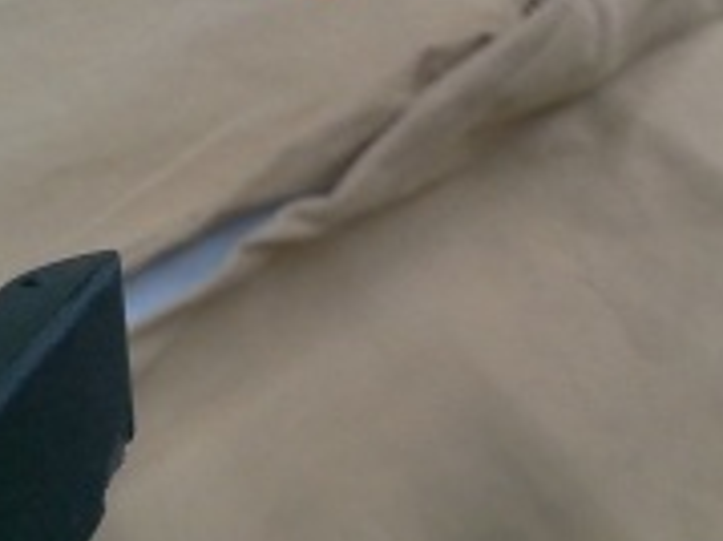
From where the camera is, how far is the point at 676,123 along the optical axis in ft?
0.588

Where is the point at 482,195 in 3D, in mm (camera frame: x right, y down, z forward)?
(24, -15, 175)

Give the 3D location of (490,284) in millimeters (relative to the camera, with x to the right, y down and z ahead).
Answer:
(25, 3, 167)

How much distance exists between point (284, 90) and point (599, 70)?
0.228ft

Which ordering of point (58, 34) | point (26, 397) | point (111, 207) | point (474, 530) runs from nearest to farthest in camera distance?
point (26, 397)
point (474, 530)
point (111, 207)
point (58, 34)

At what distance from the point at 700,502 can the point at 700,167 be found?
67 mm

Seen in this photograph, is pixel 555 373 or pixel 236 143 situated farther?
pixel 236 143

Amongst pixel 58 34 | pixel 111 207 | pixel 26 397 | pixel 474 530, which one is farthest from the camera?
pixel 58 34

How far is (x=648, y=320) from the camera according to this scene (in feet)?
0.530

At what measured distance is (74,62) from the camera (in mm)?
212

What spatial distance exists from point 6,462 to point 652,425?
11.5 centimetres

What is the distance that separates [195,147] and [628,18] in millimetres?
98

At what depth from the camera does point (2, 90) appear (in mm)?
209

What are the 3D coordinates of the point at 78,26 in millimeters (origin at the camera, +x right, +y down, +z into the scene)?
(-70, -61, 218)

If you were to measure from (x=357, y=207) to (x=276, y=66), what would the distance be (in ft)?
0.162

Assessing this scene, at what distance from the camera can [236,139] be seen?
0.194 metres

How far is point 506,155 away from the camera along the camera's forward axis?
0.587ft

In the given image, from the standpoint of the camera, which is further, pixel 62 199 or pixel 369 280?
pixel 62 199

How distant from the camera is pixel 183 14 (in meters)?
0.218

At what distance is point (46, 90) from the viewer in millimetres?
208

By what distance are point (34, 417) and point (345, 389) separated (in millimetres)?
90

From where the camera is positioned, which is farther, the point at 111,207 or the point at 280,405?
the point at 111,207

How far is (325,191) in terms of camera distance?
0.595 feet
